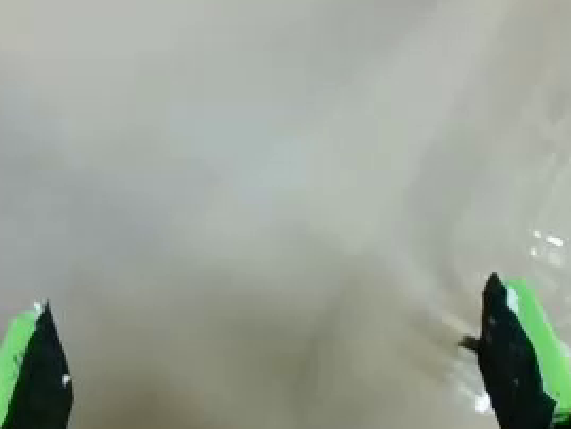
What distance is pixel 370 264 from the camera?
0.263m

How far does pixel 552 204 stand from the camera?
275 millimetres

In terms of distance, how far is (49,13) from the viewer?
9.58 inches

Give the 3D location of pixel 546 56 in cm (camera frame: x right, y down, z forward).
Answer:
(9.8, -5.7, 27.5)

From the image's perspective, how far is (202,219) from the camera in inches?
9.96

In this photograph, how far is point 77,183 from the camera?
9.67 inches

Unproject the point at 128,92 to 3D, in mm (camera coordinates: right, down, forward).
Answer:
(-51, -40, 248)

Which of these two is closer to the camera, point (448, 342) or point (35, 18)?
point (35, 18)

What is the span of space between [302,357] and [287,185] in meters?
0.058

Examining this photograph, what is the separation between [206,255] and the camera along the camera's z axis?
25.3 centimetres

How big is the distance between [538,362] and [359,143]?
153 millimetres

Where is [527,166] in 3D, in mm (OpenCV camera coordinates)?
(88, -16, 274)

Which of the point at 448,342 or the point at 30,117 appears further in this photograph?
the point at 448,342

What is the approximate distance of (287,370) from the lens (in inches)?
10.16

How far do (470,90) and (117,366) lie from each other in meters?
0.154

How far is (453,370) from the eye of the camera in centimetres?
26.8

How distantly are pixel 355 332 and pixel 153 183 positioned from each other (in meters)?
0.084

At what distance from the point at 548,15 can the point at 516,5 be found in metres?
0.014

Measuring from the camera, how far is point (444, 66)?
0.268m
